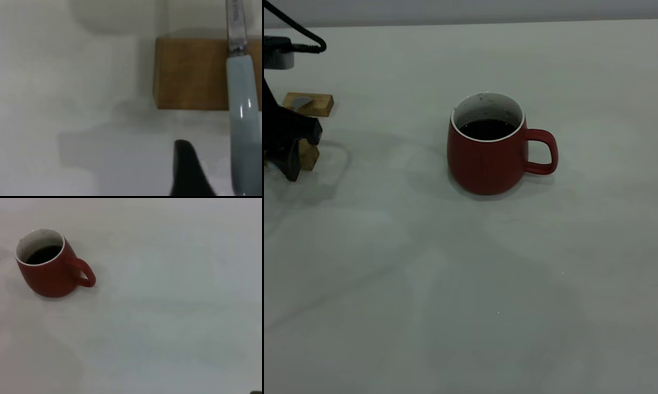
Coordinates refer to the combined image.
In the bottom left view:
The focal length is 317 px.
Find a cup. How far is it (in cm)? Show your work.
Pixel: (50, 276)
Edge pixels: (29, 286), (72, 249)
Size in pixels = sqrt((72 - 29)^2 + (286 - 249)^2) = 57 px
Real size ≈ 9.9 cm
Distance = focal length * real size / size in pixels = 317 * 9.9 / 57 = 55.1 cm
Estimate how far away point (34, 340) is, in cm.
52.6
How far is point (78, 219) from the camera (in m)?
0.663
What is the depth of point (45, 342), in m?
0.524
